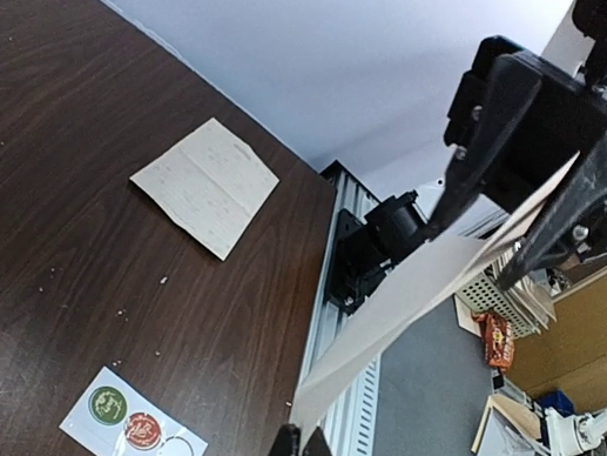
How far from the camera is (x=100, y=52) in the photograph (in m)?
0.477

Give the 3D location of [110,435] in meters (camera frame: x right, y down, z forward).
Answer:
(-0.152, 0.164, 0.258)

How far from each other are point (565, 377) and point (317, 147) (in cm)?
249.5

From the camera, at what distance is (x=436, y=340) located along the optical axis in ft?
2.167

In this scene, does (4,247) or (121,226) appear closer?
(4,247)

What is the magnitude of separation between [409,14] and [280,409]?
0.584 m

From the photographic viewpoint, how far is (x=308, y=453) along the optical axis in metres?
0.076

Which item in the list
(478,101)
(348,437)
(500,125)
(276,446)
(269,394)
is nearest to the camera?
(276,446)

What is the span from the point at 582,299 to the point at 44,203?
3165 millimetres

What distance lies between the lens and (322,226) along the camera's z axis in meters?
0.613

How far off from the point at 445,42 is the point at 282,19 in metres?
0.269

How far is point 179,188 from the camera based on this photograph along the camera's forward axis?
0.448m

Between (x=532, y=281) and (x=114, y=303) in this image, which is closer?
(x=114, y=303)

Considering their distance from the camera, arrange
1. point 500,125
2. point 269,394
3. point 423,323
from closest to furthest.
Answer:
point 500,125
point 269,394
point 423,323

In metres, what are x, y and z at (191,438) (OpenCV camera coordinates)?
(-0.097, 0.184, 0.303)

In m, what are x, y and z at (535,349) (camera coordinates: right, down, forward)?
(1.712, 0.882, 2.472)

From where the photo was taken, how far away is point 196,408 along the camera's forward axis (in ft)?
1.063

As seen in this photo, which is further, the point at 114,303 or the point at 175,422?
the point at 114,303

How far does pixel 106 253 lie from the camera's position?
1.130 ft

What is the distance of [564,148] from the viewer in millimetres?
147

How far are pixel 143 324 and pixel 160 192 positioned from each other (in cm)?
15.9

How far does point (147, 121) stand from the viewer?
47.2 cm

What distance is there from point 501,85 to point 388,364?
0.480m
